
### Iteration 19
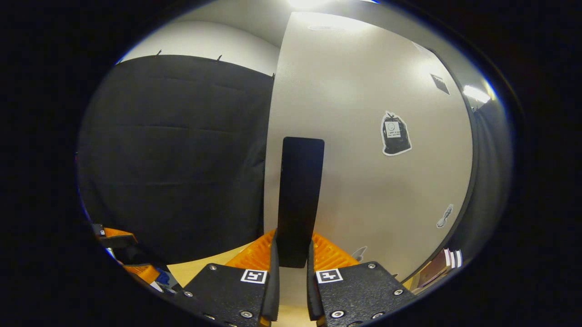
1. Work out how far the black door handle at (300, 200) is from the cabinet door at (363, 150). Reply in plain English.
About 9.1 centimetres.
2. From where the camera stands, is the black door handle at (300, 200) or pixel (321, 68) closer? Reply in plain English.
Should be the black door handle at (300, 200).

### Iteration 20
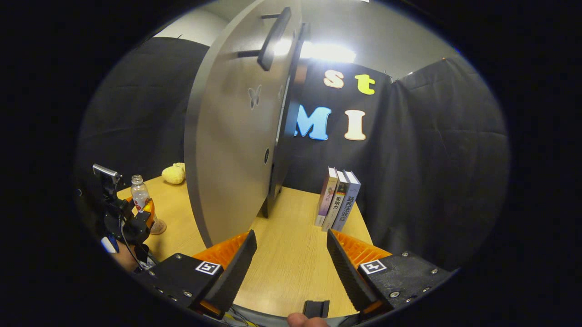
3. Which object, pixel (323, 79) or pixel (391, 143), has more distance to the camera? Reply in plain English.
Pixel (323, 79) is further away.
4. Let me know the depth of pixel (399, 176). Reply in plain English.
I'd say 74.4 centimetres.
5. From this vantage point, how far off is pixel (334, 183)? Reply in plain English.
It's roughly 43.7 centimetres from the lens.
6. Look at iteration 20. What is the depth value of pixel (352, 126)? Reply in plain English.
93.6 centimetres, roughly.

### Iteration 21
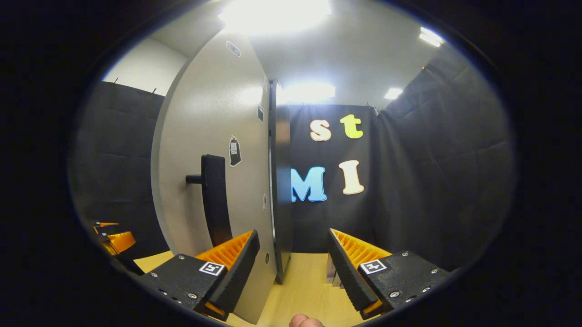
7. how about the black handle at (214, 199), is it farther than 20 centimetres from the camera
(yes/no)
No

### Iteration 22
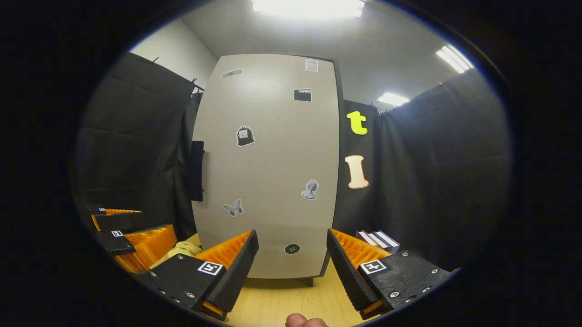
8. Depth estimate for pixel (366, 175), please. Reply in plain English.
That's 107.1 centimetres.
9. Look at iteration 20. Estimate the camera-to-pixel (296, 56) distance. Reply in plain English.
Approximately 33.6 centimetres.
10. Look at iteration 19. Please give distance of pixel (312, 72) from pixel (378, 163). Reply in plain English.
My estimate is 15.6 centimetres.
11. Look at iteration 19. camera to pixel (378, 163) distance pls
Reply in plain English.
Maybe 13.9 centimetres.
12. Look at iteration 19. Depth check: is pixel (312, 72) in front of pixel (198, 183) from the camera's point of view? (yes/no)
Yes
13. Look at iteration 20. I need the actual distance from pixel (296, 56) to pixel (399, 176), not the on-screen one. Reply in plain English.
Roughly 91.3 centimetres in a straight line.
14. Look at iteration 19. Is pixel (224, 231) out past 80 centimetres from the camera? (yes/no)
No
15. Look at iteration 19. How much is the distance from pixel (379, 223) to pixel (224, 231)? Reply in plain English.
Approximately 65.0 centimetres.
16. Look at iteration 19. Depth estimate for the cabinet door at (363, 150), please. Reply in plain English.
Roughly 14.3 centimetres.
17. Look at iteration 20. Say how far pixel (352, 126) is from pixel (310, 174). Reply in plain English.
Close to 48.5 centimetres.
